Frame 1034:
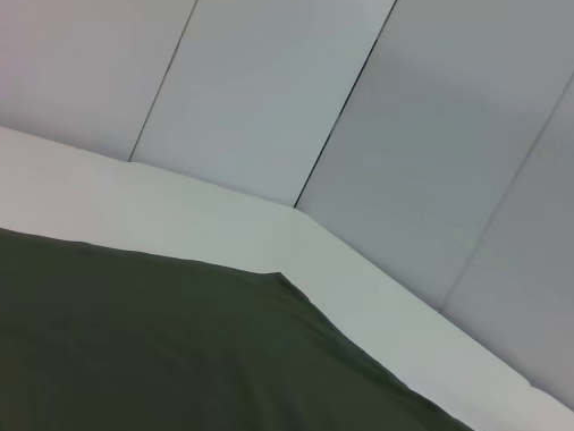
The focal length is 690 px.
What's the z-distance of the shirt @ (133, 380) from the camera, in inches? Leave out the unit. 19.7
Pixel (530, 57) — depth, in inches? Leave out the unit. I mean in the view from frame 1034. 43.9
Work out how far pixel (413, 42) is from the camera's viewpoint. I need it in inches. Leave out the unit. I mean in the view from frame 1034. 49.8
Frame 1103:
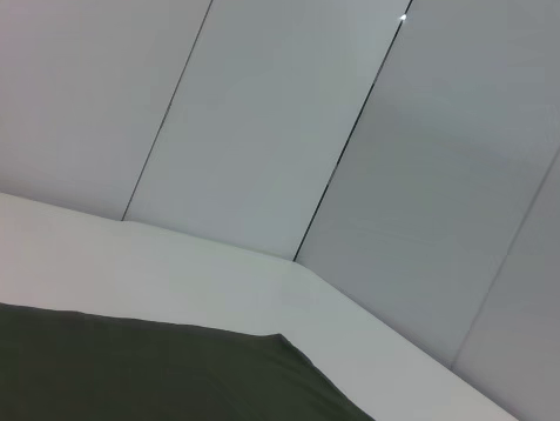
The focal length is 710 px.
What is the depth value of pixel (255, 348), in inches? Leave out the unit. 32.2
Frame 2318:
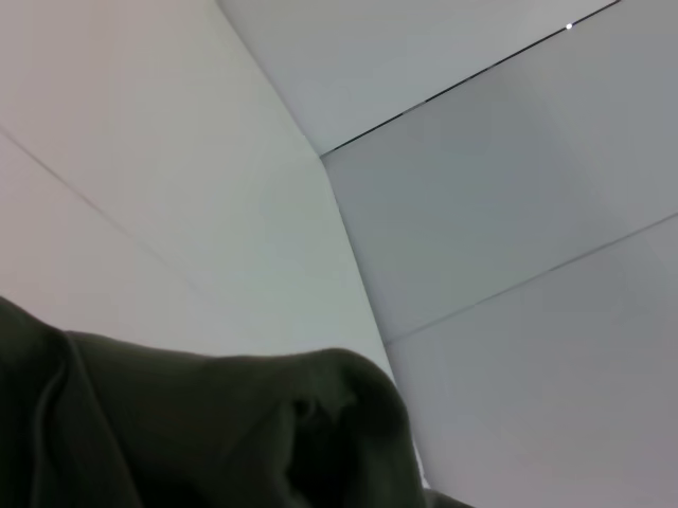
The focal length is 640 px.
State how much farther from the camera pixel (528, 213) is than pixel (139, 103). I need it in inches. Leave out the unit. 18.2
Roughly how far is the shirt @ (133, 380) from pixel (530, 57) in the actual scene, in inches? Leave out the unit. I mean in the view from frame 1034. 34.4
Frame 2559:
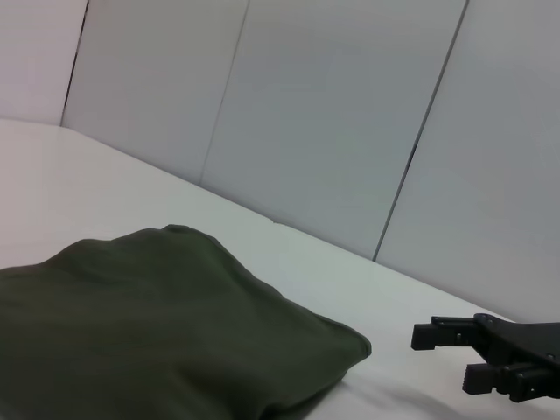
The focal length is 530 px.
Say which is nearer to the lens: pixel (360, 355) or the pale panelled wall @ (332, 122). pixel (360, 355)
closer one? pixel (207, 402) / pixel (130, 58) pixel (207, 402)
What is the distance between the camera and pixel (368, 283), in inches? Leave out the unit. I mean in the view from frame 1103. 50.4
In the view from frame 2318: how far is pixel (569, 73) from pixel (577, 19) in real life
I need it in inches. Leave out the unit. 4.2
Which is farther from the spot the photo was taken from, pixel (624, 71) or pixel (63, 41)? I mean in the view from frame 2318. pixel (624, 71)
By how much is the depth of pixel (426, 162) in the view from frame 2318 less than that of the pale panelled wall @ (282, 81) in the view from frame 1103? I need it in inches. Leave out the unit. 7.0
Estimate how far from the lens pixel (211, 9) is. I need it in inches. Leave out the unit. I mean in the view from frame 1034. 43.1
